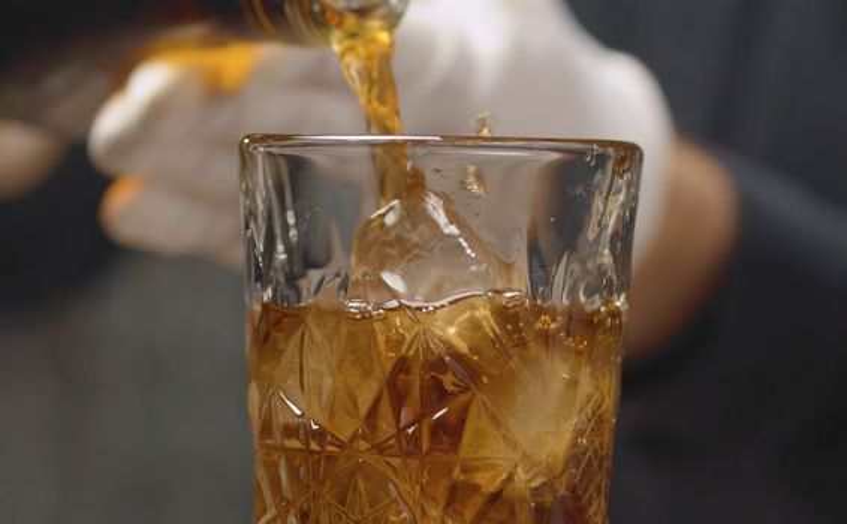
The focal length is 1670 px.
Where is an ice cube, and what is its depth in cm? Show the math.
Position in the image: (425, 253)
Opposite edges: (353, 246), (518, 267)
Size in the image = √((518 − 353)² + (267 − 246)²) = 166 px
True size ≈ 3.4 cm
Depth = focal length × true size ÷ size in the image = 1670 × 3.4 ÷ 166 = 34.2 cm
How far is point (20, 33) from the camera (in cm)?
41.8
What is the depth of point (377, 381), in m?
0.338
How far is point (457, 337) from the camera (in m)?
0.336
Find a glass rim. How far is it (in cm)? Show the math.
Position in the image: (439, 139)
Opposite edges: (241, 139), (642, 151)
Size in the image = √((642 − 241)² + (151 − 139)²) = 401 px
True size ≈ 8.0 cm
Depth = focal length × true size ÷ size in the image = 1670 × 8.0 ÷ 401 = 33.3 cm
